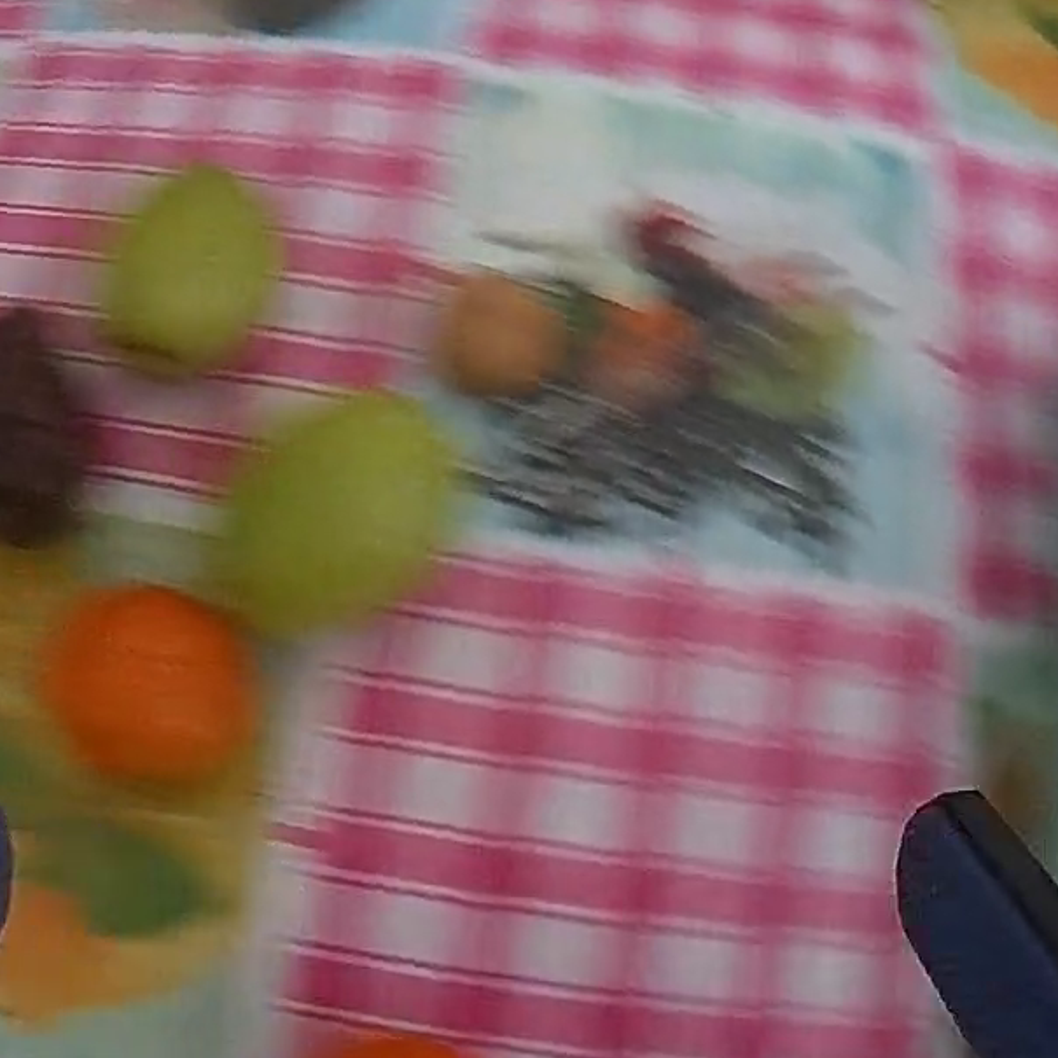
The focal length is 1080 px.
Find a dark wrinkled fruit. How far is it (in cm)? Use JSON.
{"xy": [23, 434], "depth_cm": 19.0}
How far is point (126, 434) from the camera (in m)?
0.22
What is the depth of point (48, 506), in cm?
19.3
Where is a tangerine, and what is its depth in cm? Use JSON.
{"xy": [149, 679], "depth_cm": 17.5}
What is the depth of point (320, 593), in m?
0.18
